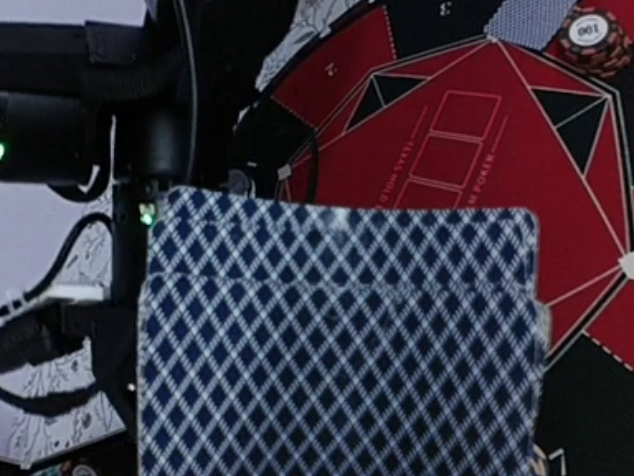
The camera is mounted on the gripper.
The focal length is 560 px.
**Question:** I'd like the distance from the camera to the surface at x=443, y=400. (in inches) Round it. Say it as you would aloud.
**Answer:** three inches

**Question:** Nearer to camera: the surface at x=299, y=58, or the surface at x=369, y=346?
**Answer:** the surface at x=369, y=346

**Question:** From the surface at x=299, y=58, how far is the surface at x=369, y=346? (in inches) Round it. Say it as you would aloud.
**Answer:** nineteen inches

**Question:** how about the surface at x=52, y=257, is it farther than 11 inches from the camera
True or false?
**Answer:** true

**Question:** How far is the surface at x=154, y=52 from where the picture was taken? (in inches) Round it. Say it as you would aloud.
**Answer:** nine inches

